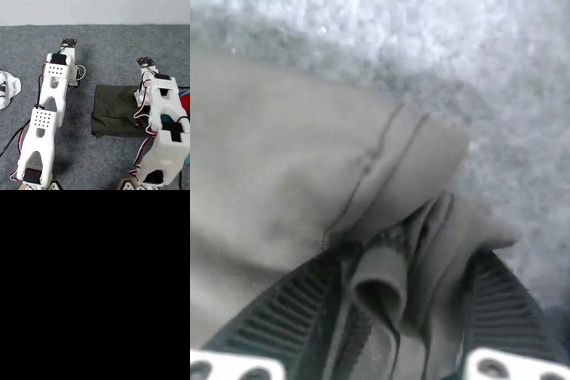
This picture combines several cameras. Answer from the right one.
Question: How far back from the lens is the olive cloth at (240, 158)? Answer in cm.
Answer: 10.5

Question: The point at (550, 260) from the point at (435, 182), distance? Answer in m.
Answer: 0.048

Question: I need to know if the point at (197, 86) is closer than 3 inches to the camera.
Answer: nope

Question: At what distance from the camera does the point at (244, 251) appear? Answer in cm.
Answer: 11.3

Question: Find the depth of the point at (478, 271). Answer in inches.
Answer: 4.2

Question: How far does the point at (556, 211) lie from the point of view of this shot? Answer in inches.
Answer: 4.4

